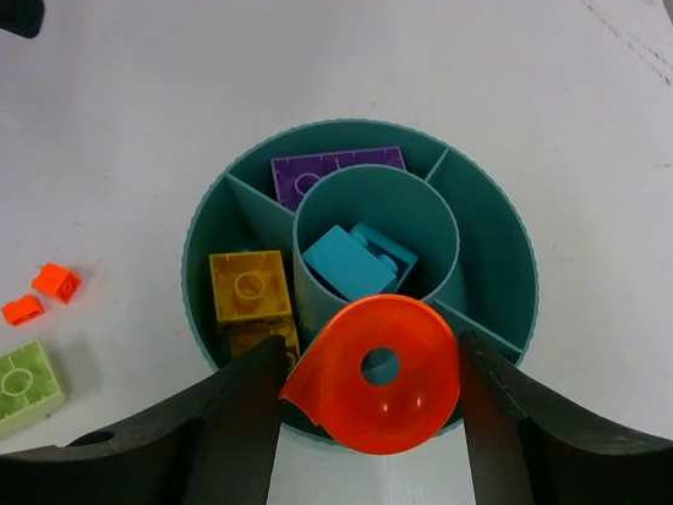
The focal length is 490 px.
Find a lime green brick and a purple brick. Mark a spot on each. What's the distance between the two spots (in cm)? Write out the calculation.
Lime green brick: at (29, 393), depth ≈ 23.0 cm
Purple brick: at (296, 173), depth ≈ 23.0 cm
Offset across the image ≈ 16.6 cm
Depth offset = 23.0 - 23.0 = 0.0 cm
Distance = √(offset across the image² + depth offset²) = √(16.6² + 0.0²) = 16.6 cm
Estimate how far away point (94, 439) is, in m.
0.075
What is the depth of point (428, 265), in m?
0.207
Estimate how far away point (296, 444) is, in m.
0.259
